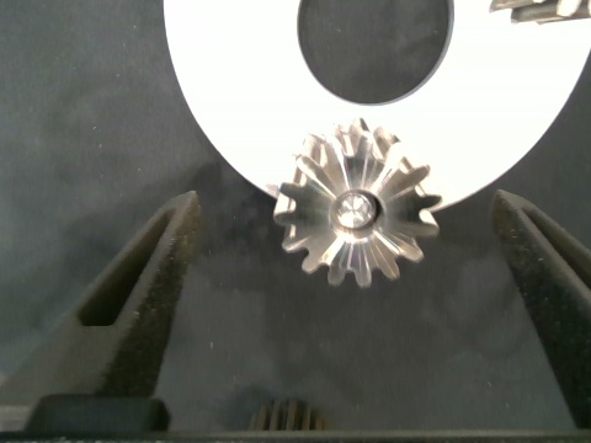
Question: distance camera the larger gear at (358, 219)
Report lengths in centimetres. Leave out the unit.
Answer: 11

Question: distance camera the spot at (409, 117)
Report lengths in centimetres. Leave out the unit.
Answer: 14

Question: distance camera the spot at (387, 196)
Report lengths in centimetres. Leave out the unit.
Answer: 11

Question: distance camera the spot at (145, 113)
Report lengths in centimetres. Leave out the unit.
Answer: 15

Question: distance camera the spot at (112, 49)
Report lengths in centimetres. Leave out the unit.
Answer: 14

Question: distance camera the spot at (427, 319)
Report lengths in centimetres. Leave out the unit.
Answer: 18

